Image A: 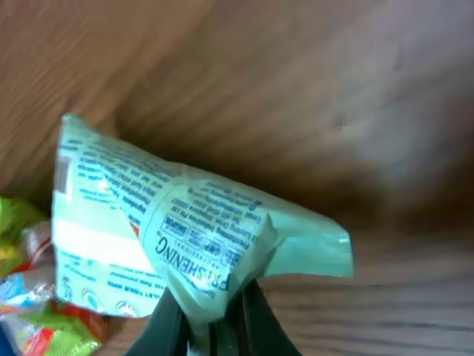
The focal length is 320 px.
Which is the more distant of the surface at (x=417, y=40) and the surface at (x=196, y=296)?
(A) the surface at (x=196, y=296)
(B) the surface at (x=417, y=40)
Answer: (B)
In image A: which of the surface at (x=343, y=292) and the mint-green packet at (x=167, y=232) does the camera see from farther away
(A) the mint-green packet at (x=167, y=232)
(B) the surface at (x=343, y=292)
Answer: (B)
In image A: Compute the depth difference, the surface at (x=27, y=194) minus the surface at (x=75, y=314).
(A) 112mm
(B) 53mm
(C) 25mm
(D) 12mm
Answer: (B)
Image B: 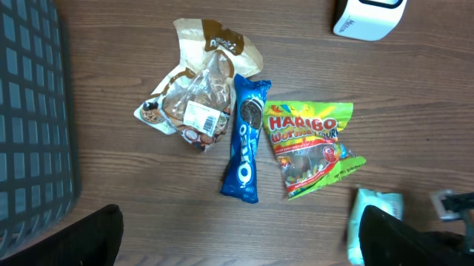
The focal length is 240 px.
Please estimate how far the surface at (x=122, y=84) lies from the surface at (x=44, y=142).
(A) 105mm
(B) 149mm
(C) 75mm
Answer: (B)
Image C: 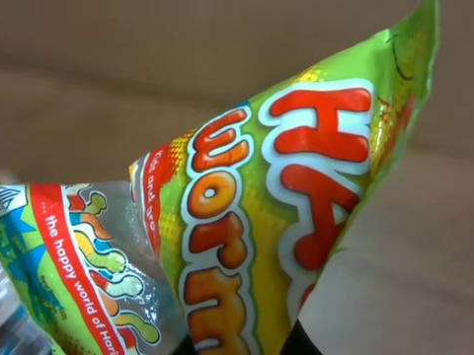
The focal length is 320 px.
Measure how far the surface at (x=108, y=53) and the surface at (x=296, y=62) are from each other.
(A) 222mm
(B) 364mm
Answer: (A)
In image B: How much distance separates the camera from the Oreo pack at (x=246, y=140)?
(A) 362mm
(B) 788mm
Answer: (A)
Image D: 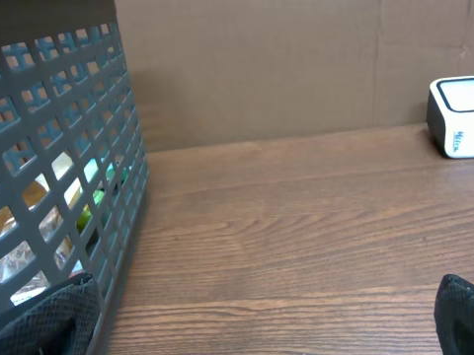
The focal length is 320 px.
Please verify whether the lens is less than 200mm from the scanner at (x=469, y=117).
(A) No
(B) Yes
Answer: (A)
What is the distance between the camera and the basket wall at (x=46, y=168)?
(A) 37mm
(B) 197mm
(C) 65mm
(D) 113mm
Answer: (B)
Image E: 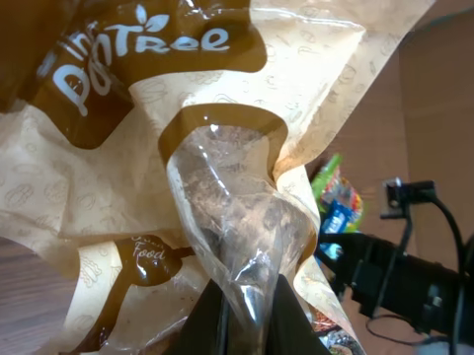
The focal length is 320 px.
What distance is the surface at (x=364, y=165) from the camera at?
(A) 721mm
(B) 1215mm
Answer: (A)
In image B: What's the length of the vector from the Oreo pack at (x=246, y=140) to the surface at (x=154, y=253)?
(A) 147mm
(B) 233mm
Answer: (B)
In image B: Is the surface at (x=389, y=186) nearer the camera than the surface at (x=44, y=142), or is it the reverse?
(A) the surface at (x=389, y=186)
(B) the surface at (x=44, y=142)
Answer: (B)
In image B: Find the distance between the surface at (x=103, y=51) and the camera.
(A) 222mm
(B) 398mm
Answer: (B)
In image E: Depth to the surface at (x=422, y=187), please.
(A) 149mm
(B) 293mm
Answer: (B)
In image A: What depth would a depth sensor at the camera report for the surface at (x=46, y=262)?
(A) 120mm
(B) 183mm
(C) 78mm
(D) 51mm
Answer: (B)
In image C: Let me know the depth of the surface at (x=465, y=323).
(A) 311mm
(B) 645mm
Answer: (A)
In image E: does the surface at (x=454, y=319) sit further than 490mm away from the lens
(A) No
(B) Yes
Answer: (A)
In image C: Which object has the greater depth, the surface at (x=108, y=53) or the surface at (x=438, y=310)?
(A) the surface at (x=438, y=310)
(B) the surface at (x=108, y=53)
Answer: (B)
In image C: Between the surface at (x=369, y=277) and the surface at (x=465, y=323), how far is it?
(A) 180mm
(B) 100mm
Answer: (B)
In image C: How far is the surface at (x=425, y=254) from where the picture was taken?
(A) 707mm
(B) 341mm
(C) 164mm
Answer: (B)
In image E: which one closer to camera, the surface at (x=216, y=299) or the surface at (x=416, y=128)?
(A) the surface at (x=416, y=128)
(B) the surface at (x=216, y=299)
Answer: (B)
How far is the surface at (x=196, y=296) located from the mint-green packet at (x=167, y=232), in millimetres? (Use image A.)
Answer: 17mm.
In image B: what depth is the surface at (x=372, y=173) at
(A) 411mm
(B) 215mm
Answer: (A)
